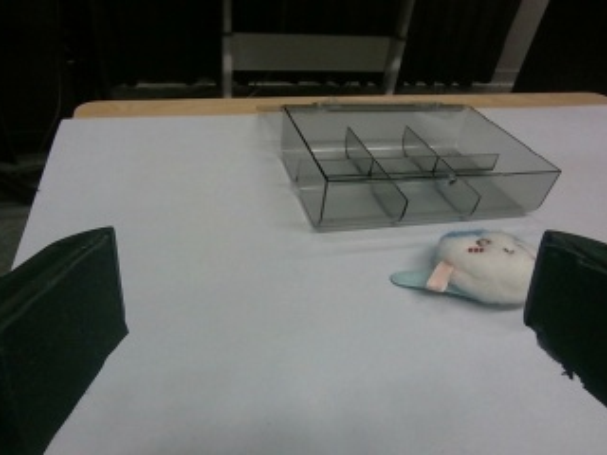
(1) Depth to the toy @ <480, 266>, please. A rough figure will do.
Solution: The toy @ <480, 266> sits about 24 cm away.
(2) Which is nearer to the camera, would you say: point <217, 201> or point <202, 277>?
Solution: Point <202, 277> is nearer.
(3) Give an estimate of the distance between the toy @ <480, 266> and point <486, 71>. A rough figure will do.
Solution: It comes to 279 cm.
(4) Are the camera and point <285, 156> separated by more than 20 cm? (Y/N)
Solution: Y
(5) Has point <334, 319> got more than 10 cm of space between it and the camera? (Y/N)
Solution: Y
